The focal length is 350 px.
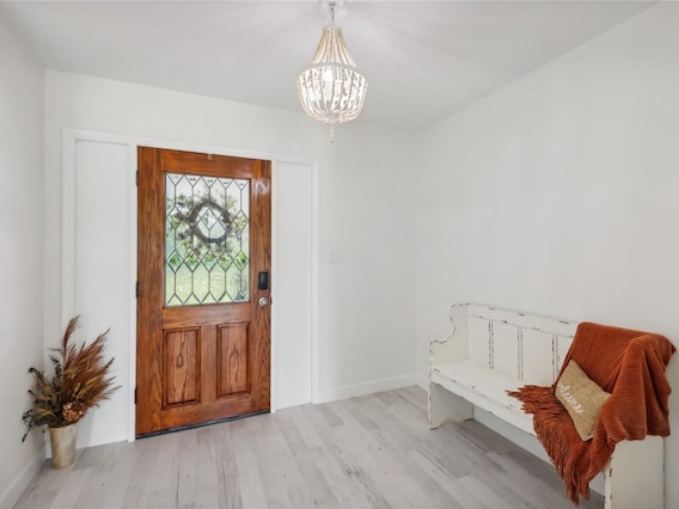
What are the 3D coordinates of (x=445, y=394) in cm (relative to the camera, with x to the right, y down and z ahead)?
(83, 109, 270)

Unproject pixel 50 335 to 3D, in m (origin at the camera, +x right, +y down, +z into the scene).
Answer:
(-1.89, 0.53, 2.42)

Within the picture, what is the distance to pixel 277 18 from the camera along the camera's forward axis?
1855mm

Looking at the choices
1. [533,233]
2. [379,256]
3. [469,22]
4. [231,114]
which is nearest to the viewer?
[469,22]

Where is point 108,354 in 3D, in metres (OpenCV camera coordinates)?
(-1.62, 0.70, 2.57)

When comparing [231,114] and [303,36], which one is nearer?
[303,36]

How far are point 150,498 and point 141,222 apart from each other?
1.74 m

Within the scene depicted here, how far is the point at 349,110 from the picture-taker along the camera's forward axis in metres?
1.66

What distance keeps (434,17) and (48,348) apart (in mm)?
3075

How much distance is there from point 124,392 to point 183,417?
0.45 m

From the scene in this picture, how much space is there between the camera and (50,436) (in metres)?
2.26

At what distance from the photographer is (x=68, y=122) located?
8.12 ft

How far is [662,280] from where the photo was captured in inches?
64.8

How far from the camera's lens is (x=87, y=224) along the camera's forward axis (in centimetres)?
252

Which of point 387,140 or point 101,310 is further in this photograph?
point 387,140

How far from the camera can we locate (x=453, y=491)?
195cm

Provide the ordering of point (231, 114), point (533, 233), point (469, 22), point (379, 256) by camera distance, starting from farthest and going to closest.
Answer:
point (379, 256), point (231, 114), point (533, 233), point (469, 22)

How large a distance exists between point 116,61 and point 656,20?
3.05m

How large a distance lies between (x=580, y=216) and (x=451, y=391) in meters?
1.45

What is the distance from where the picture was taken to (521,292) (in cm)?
241

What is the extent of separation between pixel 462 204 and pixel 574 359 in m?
1.50

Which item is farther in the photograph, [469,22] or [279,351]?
[279,351]

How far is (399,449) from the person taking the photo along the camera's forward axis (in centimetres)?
239
